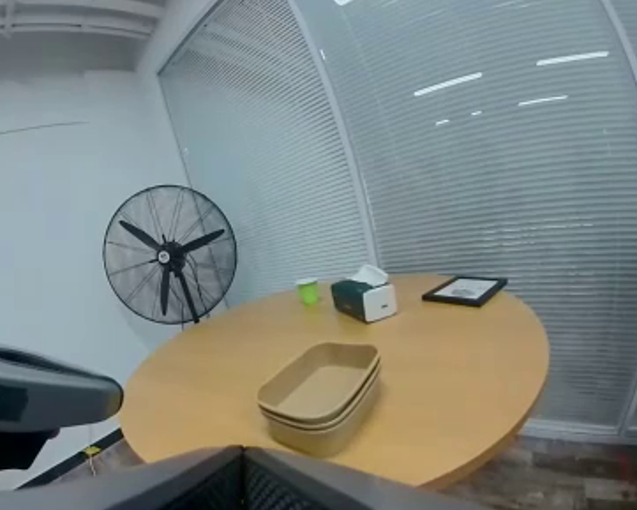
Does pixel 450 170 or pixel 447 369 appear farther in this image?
pixel 450 170

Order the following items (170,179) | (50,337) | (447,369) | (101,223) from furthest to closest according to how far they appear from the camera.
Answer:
(170,179) > (101,223) > (50,337) > (447,369)

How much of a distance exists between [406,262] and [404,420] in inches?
34.95

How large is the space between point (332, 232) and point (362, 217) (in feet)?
0.521

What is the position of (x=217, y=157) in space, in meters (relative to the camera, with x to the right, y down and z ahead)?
(-0.561, -0.594, 1.505)

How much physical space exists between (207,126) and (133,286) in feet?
3.448

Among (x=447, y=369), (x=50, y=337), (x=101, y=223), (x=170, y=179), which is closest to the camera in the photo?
(x=447, y=369)

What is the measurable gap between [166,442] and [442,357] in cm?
44.1

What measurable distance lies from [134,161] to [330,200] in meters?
1.361

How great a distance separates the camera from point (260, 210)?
56.71 inches

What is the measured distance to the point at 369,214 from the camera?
1153mm

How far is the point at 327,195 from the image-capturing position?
1.226m

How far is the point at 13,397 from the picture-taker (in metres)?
0.064

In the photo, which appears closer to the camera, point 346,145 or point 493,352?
point 493,352

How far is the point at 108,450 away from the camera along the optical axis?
1015 millimetres

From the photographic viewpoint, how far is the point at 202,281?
1.446 m

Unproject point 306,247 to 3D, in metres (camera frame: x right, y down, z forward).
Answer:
(-0.059, -0.036, 1.342)

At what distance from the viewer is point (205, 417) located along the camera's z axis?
1.064 ft

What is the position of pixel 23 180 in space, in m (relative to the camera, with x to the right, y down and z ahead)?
(-1.592, -0.552, 0.959)

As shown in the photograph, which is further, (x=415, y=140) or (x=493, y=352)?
(x=415, y=140)

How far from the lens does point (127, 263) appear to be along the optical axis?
123.0 centimetres

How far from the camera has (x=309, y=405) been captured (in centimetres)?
30.7

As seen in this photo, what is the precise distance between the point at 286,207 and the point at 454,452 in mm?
1244
